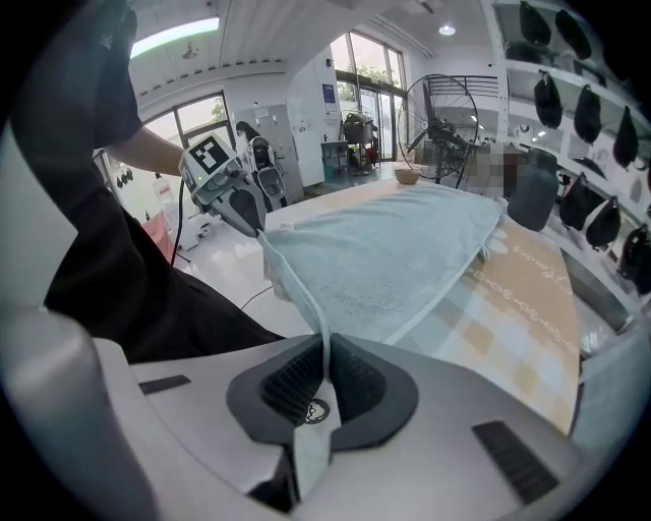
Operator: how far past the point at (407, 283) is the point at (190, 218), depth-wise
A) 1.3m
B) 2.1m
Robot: B
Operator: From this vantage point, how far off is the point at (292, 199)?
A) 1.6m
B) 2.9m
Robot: B
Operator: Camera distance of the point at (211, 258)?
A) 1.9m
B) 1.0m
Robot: A
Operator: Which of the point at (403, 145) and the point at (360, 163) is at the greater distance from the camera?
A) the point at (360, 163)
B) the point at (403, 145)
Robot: B
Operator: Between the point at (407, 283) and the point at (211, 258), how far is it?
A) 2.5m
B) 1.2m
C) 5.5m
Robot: A
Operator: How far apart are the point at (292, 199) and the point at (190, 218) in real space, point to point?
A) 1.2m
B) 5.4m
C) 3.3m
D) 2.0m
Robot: D
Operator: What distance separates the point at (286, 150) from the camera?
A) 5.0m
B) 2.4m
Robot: B
